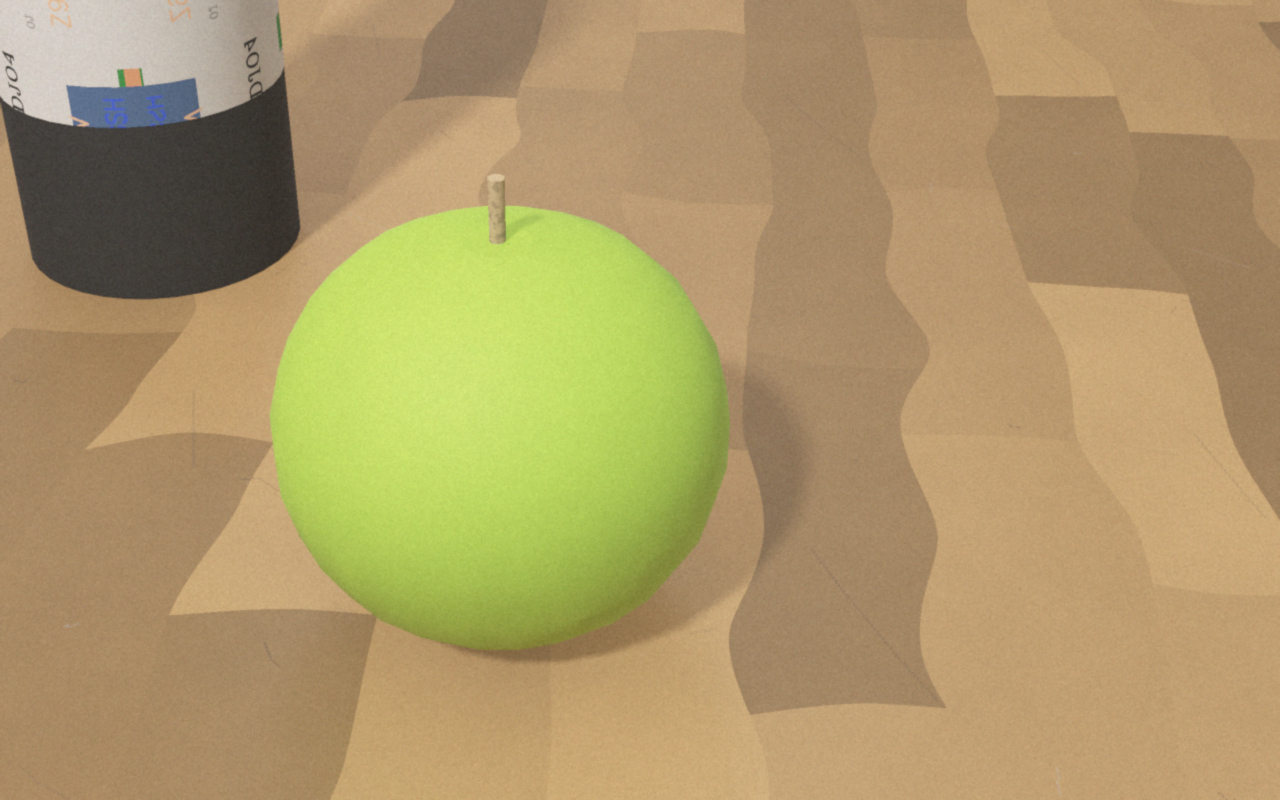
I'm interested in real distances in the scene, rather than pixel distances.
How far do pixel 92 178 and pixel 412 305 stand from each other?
13.7cm

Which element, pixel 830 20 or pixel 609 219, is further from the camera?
pixel 830 20

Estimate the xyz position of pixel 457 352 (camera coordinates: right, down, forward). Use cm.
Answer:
(-2.5, -0.7, 23.2)

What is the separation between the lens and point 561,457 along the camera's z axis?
231mm

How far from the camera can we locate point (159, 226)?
0.350 m

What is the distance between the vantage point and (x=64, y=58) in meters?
0.329

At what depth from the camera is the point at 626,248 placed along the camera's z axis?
25.6 centimetres

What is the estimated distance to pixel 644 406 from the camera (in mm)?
238

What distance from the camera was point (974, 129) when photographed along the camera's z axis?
1.447 feet

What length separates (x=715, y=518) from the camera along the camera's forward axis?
300 mm

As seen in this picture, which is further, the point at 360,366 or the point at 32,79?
the point at 32,79

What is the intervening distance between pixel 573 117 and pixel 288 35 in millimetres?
99

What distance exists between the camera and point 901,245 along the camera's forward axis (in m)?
0.387

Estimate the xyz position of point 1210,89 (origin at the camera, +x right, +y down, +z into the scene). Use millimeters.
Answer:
(159, -86, 467)

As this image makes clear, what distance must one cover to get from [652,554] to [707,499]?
0.046 feet

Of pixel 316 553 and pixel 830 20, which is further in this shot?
pixel 830 20

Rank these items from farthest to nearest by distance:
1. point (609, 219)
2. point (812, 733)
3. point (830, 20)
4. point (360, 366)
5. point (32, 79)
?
point (830, 20) > point (609, 219) > point (32, 79) > point (812, 733) > point (360, 366)

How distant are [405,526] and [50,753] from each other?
0.067 meters

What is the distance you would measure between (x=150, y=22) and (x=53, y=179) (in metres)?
0.043

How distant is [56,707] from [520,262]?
0.327 feet

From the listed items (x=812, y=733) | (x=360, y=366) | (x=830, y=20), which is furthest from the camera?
(x=830, y=20)

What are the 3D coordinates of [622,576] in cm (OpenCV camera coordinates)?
(-0.3, 2.6, 24.4)

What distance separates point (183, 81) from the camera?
336 millimetres
